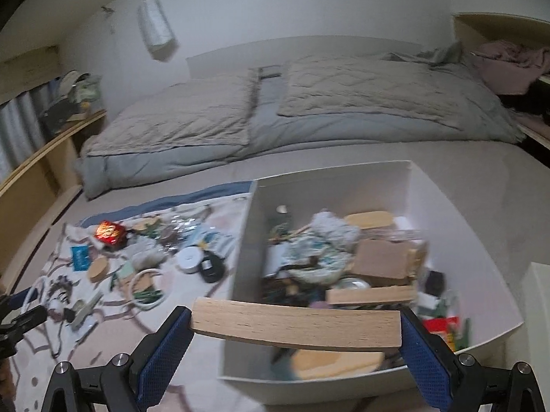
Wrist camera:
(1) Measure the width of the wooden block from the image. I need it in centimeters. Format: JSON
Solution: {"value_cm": 1.8}
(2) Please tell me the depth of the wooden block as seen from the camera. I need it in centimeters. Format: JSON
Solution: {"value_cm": 9.7}
